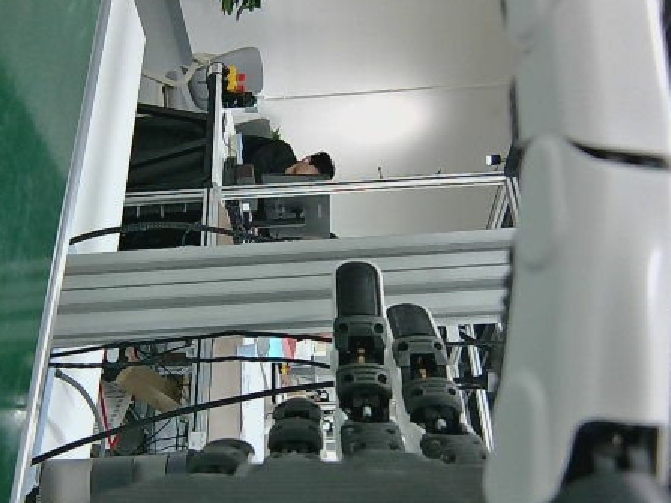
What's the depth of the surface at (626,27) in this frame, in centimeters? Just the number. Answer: 8.7
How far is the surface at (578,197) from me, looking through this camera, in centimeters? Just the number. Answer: 8.3
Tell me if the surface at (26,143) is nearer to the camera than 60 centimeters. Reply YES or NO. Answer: YES
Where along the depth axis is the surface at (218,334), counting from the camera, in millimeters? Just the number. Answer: 464
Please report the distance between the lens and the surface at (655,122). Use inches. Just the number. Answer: 3.3
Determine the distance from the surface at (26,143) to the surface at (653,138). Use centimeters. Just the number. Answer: 27.4
